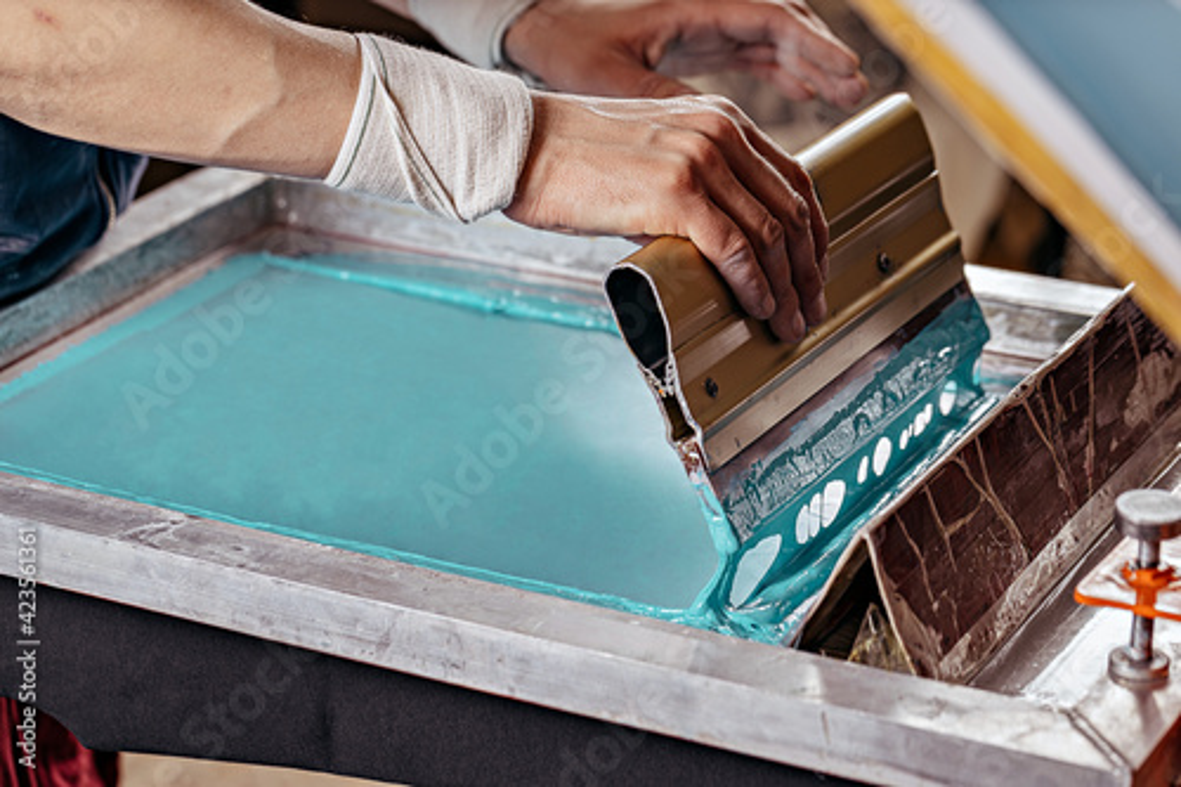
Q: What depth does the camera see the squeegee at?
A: 0.962 m
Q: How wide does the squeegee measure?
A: 0.224 m
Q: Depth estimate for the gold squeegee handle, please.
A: 0.996 m
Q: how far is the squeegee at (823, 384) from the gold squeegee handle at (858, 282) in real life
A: 0.060 m
